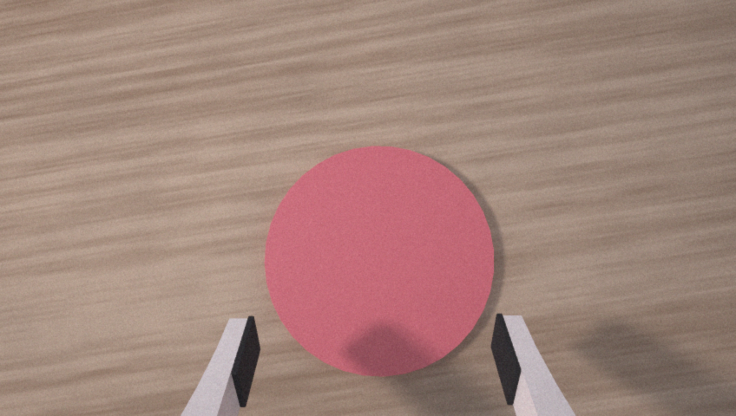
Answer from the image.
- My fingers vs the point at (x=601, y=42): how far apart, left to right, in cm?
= right: 9.9
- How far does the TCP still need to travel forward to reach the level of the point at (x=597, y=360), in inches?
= 0.5
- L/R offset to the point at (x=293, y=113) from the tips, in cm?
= left: 3.5
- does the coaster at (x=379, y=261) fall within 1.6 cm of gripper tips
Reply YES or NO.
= NO.
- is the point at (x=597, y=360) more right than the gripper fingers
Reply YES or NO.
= YES.
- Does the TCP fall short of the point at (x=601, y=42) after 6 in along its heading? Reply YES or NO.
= NO.
